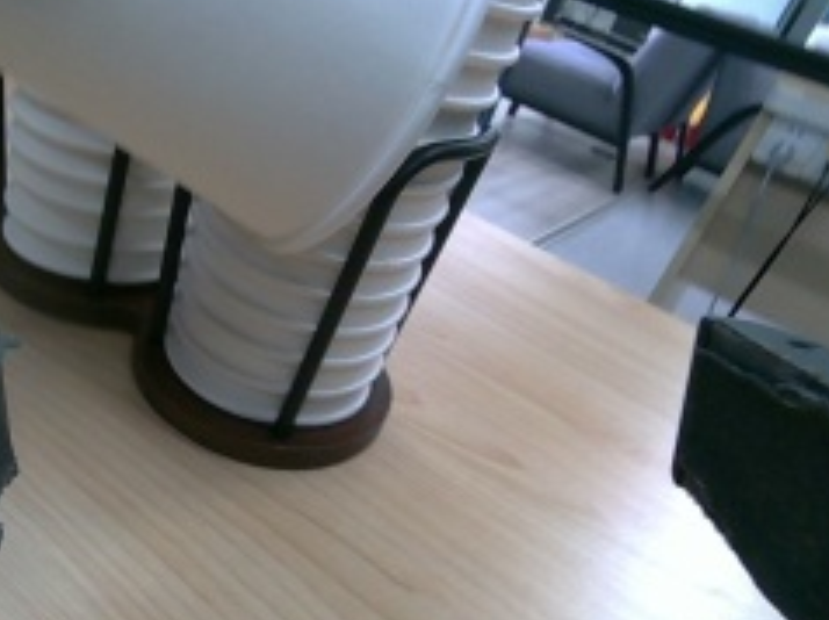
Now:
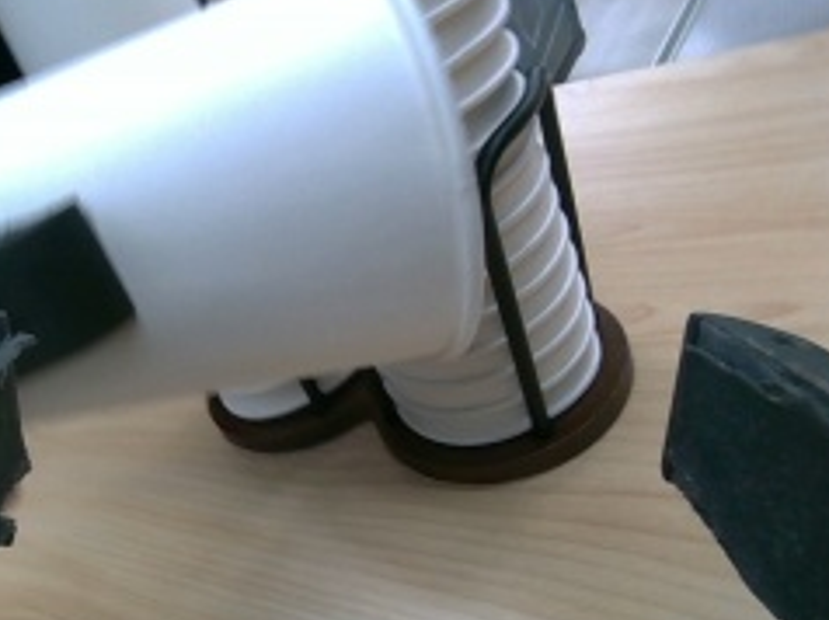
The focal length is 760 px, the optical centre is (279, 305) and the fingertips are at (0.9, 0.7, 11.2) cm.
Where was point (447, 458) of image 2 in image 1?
[181, 399]
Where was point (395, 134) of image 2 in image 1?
[419, 8]
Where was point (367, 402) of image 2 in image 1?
[143, 315]
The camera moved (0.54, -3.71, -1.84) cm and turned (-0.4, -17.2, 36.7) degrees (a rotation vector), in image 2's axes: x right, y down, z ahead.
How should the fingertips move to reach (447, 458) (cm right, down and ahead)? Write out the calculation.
Same point in image 1: (181, 399)
Lens distortion: small
Corrected for the turn = (181, 399) rotated by (0.4, 17.2, -36.7) degrees = (471, 364)
Disparity in y = 364 − 458 = -94 px
Pixels from centre = 364 − 305 = 59 px
Depth = (focal length × move down − pixels from centre × move ahead) ÷ disparity = (760 × (-3.71) − 59 × (-1.84)) ÷ (-94) = (-2819.6 − (-108.56)) ÷ (-94) = -2711.04 ÷ (-94) = 28.8 cm
Right of the camera = (x − centre x) × depth ÷ focal length = (447 − 279) × 28.8 ÷ 760 = 6.4 cm
Down from the camera = (y − centre y) × depth ÷ focal length = (458 − 305) × 28.8 ÷ 760 = 5.8 cm
Offset = (right, down, depth) − fingertips = (6.4, 5.8, 28.8) − (0.9, 0.7, 11.2) = (5.5, 5.1, 17.6) cm
Is that point where the fingertips would close? no
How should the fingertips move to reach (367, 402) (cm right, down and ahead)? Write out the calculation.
Same point in image 1: (143, 315)
Lens distortion: small
Corrected for the turn = (143, 315) rotated by (0.4, 17.2, -36.7) degrees = (389, 318)
Disparity in y = 318 − 402 = -84 px
Pixels from centre = 318 − 305 = 13 px
Depth = (focal length × move down − pixels from centre × move ahead) ÷ disparity = (760 × (-3.71) − 13 × (-1.84)) ÷ (-84) = (-2819.6 − (-23.92)) ÷ (-84) = -2795.68 ÷ (-84) = 33.3 cm
Right of the camera = (x − centre x) × depth ÷ focal length = (367 − 279) × 33.3 ÷ 760 = 3.9 cm
Down from the camera = (y − centre y) × depth ÷ focal length = (402 − 305) × 33.3 ÷ 760 = 4.3 cm
Offset = (right, down, depth) − fingertips = (3.9, 4.3, 33.3) − (0.9, 0.7, 11.2) = (3.0, 3.6, 22.1) cm
Is that point where the fingertips would close? no
